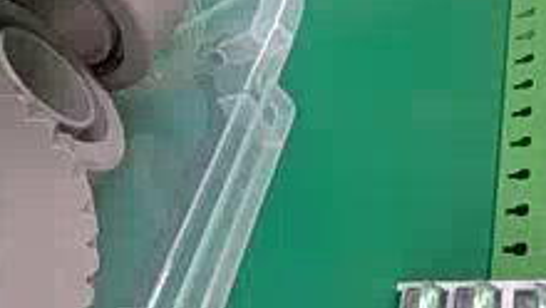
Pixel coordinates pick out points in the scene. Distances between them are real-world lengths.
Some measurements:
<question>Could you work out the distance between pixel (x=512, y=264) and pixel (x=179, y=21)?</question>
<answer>19.9 inches.</answer>
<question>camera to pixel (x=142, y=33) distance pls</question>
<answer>9.3 inches.</answer>
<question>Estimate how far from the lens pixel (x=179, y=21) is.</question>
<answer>10.3 inches.</answer>
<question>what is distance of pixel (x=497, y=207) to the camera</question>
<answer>26.9 inches.</answer>
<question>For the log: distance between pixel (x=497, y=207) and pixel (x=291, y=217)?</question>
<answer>13.8 inches.</answer>
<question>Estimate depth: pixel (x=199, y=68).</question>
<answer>10.0 inches.</answer>
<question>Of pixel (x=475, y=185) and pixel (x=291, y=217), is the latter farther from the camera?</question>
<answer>No.</answer>
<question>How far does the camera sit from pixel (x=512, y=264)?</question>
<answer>24.7 inches.</answer>
